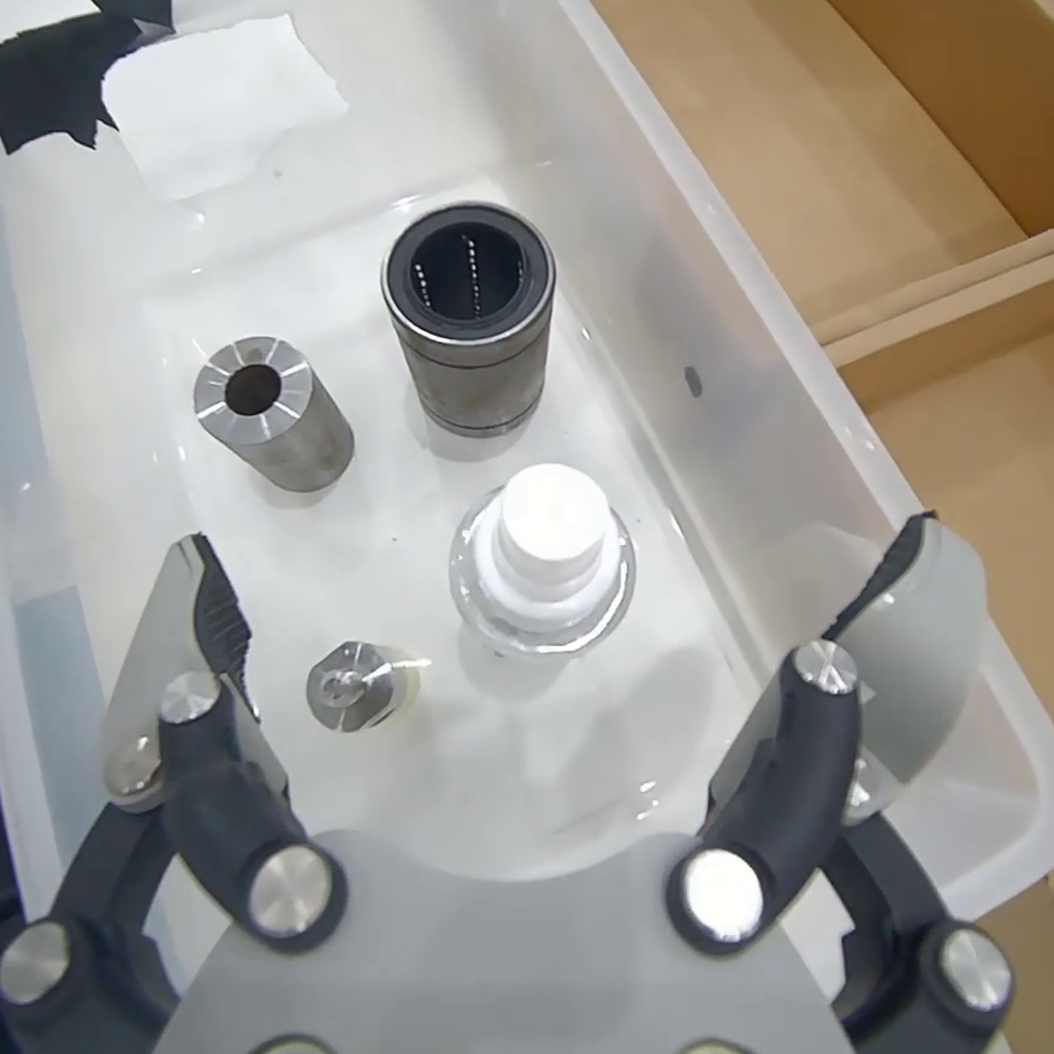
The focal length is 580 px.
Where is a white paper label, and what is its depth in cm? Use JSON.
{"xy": [224, 124], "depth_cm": 19.9}
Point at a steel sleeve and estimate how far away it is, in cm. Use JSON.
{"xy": [268, 409], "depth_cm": 17.9}
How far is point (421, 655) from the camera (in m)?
0.21
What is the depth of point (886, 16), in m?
0.27
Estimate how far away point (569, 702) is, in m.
0.21
